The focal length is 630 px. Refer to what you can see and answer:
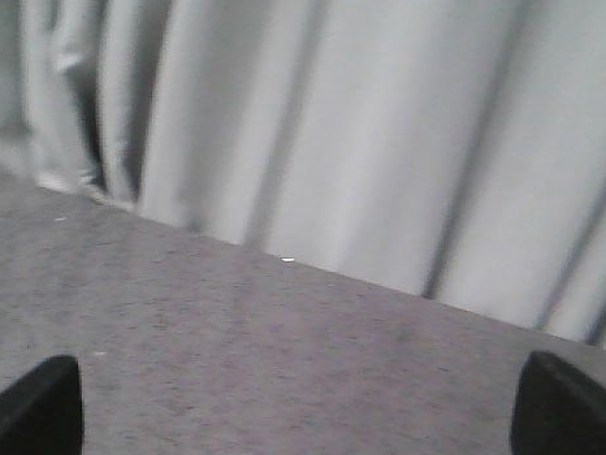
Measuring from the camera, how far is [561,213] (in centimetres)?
54.7

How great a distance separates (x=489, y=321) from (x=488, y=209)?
0.107 m

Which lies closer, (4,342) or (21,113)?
(4,342)

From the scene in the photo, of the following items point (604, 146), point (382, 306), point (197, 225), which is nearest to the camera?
point (604, 146)

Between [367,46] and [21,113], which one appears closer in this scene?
[367,46]

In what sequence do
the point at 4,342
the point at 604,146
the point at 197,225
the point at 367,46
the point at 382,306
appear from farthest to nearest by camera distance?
the point at 197,225 > the point at 382,306 > the point at 367,46 > the point at 604,146 > the point at 4,342

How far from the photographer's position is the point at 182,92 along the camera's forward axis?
0.558 meters

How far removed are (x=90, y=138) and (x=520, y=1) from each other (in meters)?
0.390

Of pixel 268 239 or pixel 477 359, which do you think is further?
pixel 268 239

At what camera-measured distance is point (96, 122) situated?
0.590m

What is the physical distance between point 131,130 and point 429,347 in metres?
0.330

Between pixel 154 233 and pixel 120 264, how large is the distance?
6.3 cm

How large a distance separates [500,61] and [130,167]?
0.344m

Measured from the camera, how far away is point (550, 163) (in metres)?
0.536

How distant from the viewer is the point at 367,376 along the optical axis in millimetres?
496

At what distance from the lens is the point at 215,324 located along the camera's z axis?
51.2cm

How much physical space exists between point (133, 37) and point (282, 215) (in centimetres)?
21.4

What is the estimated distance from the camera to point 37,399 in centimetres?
9.5

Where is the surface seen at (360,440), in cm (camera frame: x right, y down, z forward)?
(4.0, 14.6, 43.8)

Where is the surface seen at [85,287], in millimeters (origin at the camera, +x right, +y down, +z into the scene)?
(-176, 49, 519)

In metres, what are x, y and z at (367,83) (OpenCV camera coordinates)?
(0.056, -0.125, 0.552)

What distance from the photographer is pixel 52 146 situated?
0.611m

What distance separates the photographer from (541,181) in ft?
1.790
